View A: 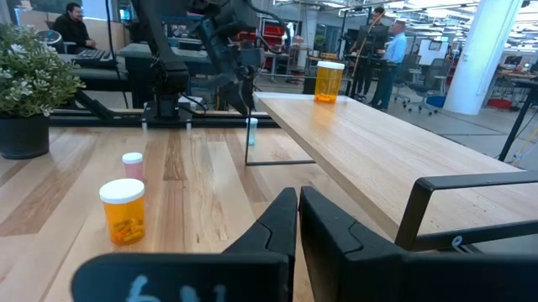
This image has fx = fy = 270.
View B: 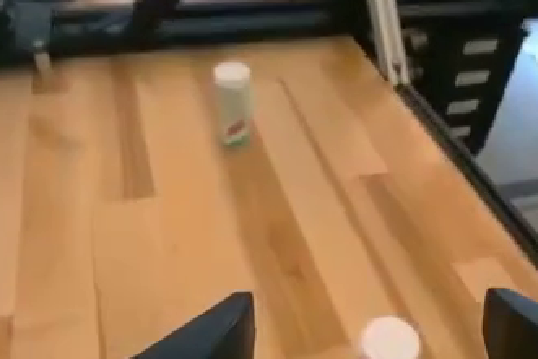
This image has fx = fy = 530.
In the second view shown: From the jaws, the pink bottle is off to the right as seen in the photo.
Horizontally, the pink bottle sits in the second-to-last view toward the left.
